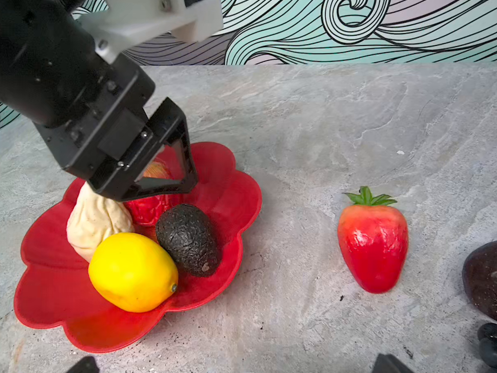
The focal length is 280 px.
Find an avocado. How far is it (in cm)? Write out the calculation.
Position in the image: (184, 227)
Endpoints: (171, 256), (211, 224)
Apparent span = sqrt((211 - 171)**2 + (256 - 224)**2) = 51 px
True span ~ 4.7 cm
Depth = focal length * true span / apparent span = 280 * 4.7 / 51 = 25.8 cm
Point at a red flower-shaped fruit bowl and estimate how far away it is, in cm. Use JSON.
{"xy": [56, 295], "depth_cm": 26.3}
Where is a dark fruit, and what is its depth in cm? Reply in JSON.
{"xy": [495, 350], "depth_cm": 18.1}
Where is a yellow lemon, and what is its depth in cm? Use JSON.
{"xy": [132, 272], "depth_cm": 23.1}
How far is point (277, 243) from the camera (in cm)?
29.8
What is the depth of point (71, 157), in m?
0.149
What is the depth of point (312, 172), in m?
0.359
